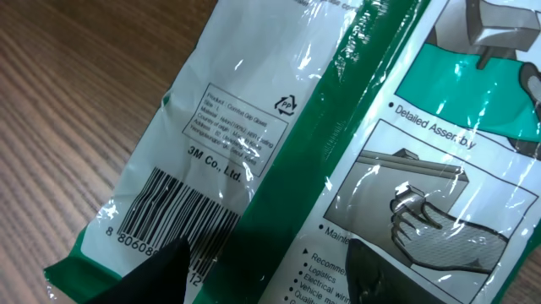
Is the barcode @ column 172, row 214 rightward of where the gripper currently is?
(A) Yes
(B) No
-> B
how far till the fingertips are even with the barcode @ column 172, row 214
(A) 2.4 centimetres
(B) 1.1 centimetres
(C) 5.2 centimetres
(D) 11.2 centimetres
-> B
